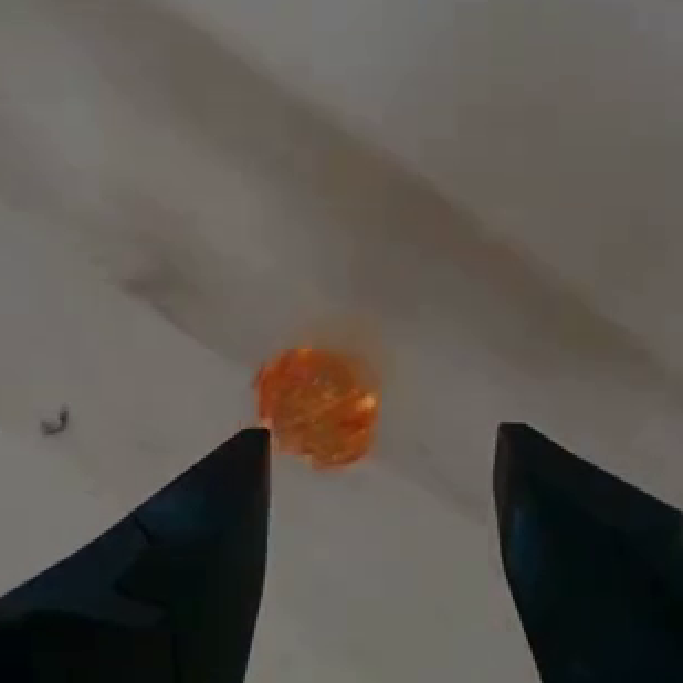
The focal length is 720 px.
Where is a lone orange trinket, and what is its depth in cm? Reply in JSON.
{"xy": [312, 410], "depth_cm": 13.6}
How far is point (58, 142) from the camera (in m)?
0.132
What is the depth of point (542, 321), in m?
0.122
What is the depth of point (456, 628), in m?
0.148
